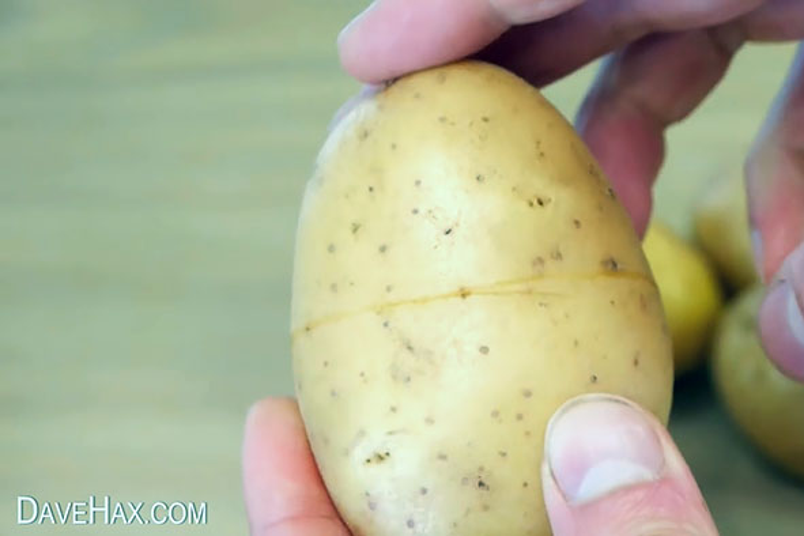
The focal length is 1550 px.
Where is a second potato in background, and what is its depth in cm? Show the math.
Position in the image: (683, 293)
Edge pixels: (663, 223), (699, 362)
Apparent size = √((699 - 663)² + (362 - 223)²) = 144 px
Real size ≈ 3.6 cm
Distance = focal length × real size / apparent size = 1550 × 3.6 / 144 = 38.8 cm
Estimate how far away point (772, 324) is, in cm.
31.4
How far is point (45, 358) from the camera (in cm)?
41.6
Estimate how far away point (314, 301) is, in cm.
29.4
